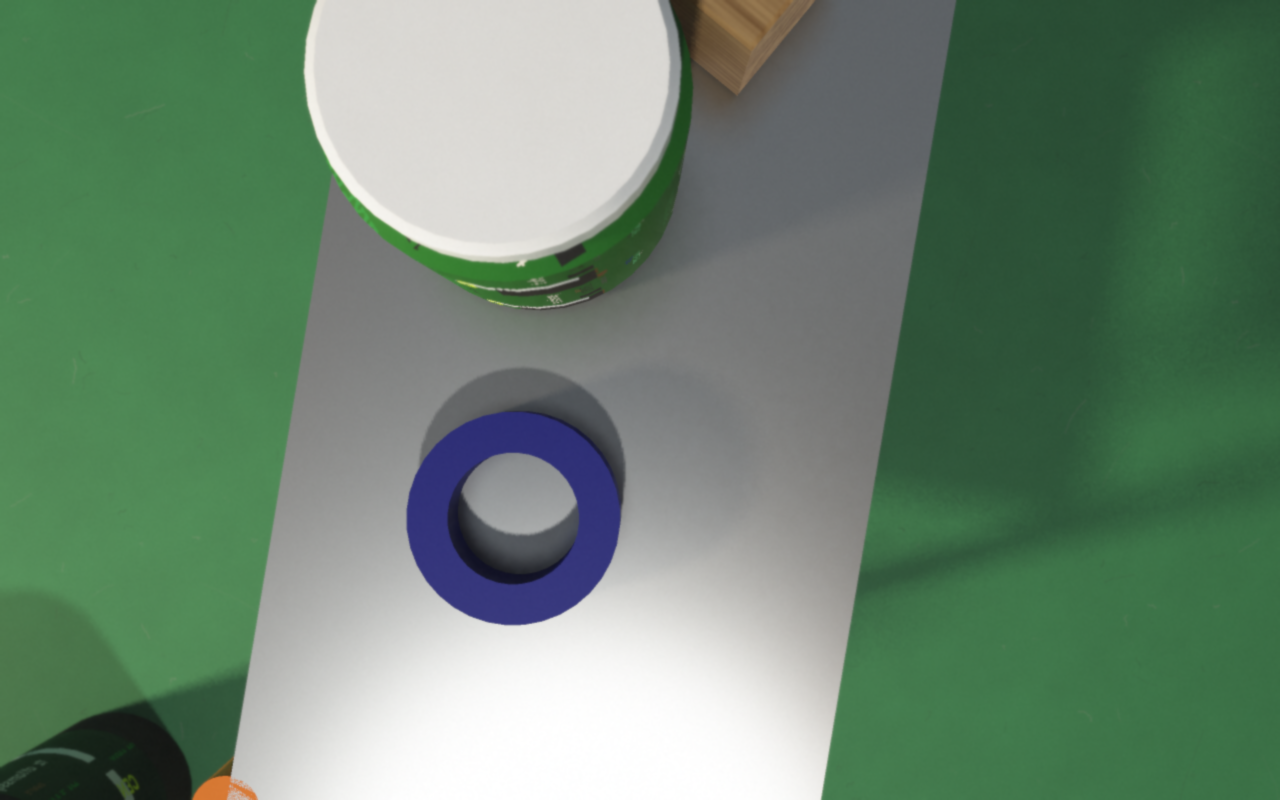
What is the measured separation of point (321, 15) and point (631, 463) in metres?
0.150

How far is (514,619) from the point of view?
0.327m

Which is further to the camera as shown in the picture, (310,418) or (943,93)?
(943,93)

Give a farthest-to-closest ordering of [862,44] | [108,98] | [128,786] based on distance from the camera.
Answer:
[108,98]
[128,786]
[862,44]

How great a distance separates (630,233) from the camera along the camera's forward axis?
0.834 feet

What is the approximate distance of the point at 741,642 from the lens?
346 mm

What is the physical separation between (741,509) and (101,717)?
0.551 meters

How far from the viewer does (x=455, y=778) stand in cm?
34.6

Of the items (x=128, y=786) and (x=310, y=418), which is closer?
(x=310, y=418)

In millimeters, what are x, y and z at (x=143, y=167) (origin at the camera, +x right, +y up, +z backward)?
(-284, 133, -770)

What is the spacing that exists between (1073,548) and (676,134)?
589 millimetres

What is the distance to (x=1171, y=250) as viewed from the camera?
2.528ft

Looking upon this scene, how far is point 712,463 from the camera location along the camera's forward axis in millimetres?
346

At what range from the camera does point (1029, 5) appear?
0.770 m

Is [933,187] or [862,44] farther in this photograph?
[933,187]

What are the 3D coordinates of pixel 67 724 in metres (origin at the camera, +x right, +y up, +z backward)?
(-0.328, -0.186, -0.772)

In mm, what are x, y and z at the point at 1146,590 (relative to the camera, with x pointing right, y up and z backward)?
(290, -109, -771)

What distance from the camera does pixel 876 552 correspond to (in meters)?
0.771

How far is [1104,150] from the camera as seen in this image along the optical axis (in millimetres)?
770

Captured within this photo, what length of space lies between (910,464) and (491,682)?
46.8cm

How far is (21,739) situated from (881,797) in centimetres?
49.4

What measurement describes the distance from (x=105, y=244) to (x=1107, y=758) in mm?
645

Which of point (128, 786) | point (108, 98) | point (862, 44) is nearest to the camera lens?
point (862, 44)
